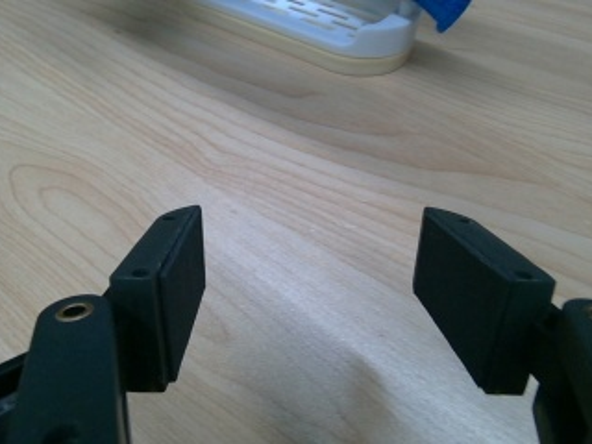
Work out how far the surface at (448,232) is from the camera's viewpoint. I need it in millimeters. roughly 90 mm
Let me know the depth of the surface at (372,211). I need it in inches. roughly 6.4 in
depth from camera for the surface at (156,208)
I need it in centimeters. roughly 15.9 cm
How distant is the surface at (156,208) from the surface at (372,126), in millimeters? roughly 109 mm
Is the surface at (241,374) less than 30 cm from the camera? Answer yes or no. yes
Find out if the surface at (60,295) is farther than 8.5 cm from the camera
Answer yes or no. yes
